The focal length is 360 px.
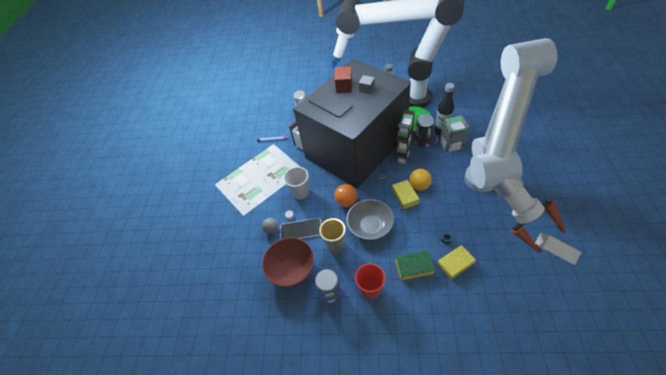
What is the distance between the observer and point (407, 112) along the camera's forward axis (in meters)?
1.32

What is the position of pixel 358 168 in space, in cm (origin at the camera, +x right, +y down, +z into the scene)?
(9.2, -6.8, 129.9)

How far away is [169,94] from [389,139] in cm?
118.7

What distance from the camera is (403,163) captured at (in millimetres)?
1425

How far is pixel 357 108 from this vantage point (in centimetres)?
125.2

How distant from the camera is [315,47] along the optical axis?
1976mm

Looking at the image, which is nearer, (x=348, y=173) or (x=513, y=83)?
(x=513, y=83)

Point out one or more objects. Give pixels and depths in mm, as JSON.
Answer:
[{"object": "phone", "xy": [301, 229], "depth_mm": 1286}, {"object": "cup", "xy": [332, 233], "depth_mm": 1235}, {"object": "sponge", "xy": [415, 265], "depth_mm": 1135}, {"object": "box", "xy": [454, 133], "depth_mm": 1359}]

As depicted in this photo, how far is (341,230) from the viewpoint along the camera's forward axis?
1201mm

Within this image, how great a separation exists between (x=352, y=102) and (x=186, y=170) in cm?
76.5

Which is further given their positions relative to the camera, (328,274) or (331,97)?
(331,97)

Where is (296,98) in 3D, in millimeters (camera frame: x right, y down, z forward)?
(-152, -373, 1528)

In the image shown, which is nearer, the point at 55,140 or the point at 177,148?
the point at 177,148

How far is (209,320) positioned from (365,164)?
2.408 ft

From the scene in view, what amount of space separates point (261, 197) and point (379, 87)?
0.60 metres

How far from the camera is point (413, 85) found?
1.54m

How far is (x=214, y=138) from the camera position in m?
1.63

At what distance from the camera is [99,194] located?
4.911 feet
